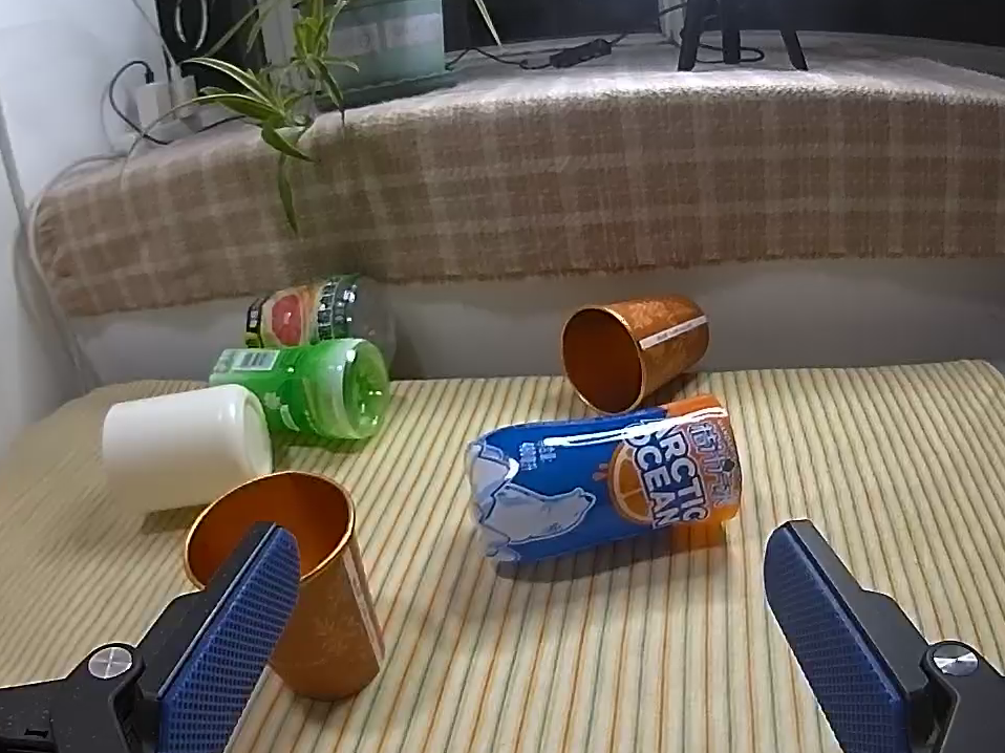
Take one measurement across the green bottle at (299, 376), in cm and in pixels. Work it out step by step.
Real span ≈ 5.6 cm
Edge pixels: (299, 346), (299, 432)
Apparent span = 432 - 346 = 86 px
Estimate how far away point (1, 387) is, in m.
0.489
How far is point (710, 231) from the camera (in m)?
0.442
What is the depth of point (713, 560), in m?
0.294
